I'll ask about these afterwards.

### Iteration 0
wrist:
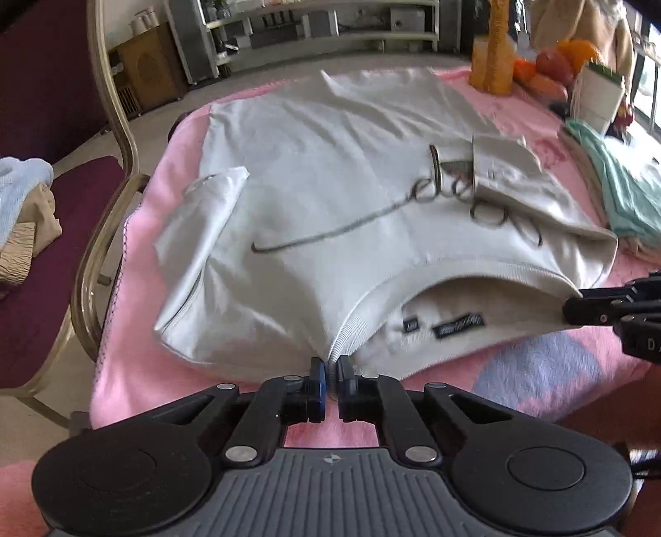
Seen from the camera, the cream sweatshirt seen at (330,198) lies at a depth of 27 centimeters.
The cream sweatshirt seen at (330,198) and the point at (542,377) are 23 centimeters apart.
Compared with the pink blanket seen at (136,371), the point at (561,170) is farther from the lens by 9 centimeters.

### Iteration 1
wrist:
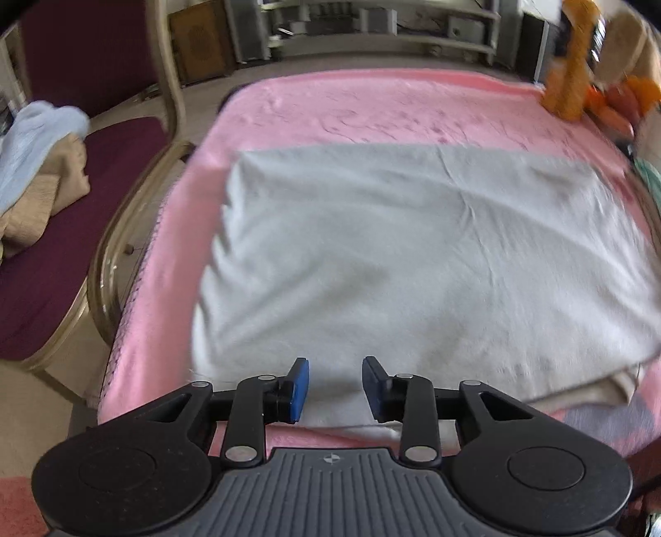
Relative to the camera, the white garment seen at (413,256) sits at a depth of 20 centimeters.
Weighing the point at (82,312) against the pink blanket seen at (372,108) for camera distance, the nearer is the point at (82,312).
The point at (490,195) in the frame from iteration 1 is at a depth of 24 centimeters.
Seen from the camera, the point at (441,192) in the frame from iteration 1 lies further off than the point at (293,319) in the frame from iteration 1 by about 6 centimeters.
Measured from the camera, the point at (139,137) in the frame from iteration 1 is 29 centimeters away.
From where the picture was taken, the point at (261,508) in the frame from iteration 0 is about 4 centimeters away.
